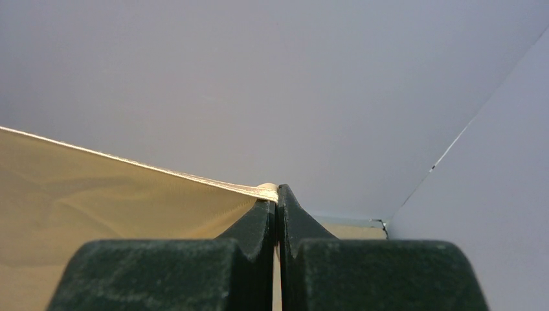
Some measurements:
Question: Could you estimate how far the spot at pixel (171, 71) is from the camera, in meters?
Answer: 0.473

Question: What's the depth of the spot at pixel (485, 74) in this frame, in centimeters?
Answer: 51.9

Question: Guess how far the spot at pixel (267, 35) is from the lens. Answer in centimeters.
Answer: 44.7

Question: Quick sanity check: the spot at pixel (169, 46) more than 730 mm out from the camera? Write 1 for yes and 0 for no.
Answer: 0

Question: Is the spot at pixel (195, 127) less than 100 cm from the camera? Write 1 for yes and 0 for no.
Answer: 1

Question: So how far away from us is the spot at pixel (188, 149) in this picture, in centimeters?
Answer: 58.5

